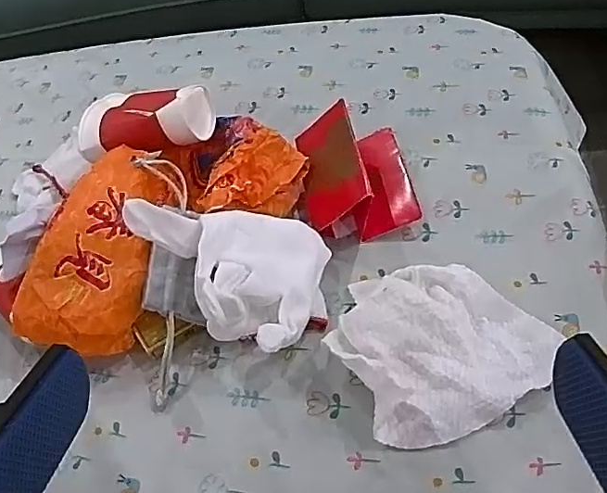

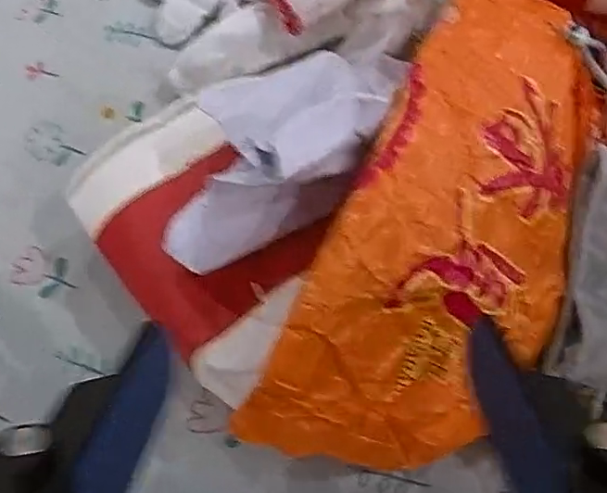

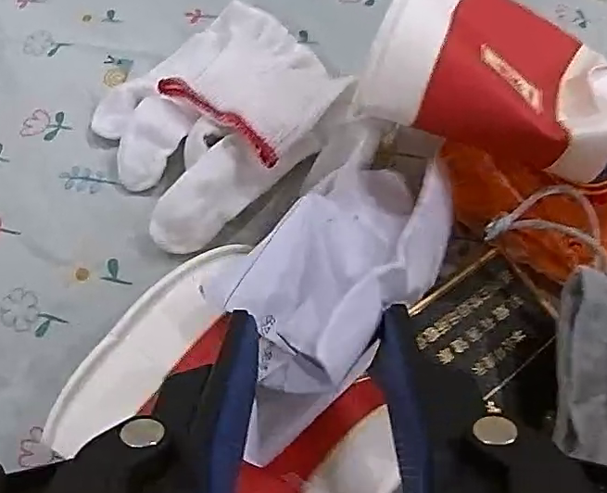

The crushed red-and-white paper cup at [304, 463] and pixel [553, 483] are 7.6 cm apart.
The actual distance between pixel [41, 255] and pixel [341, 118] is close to 12.3 cm.
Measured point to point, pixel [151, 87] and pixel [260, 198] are 6.2 cm apart.
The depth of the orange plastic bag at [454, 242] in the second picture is 12.5 cm.
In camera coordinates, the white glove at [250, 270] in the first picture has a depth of 33.2 cm.
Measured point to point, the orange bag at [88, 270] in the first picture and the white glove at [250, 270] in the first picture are 9.9 cm apart.
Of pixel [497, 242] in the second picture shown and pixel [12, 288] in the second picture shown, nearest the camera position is pixel [497, 242] in the second picture shown.
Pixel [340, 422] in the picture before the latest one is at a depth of 12.1 cm.
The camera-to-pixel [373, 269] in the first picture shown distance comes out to 36.3 cm.
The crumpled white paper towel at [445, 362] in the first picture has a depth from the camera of 30.3 cm.
